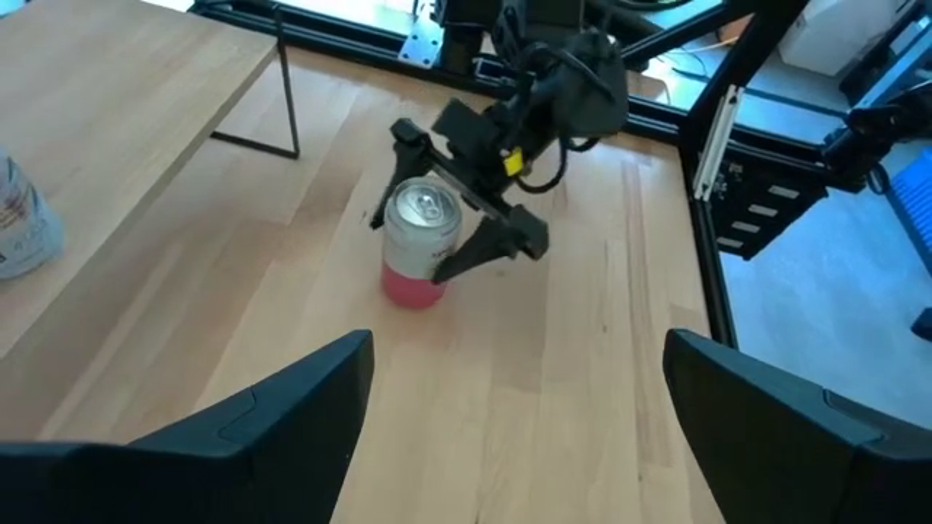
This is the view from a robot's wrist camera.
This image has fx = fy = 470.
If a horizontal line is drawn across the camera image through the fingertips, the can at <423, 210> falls above it.
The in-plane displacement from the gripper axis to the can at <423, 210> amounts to 2.0 in to the left and 1.4 in down.
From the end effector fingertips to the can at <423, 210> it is 11.7 in.
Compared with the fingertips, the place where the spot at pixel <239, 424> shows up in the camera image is lower.
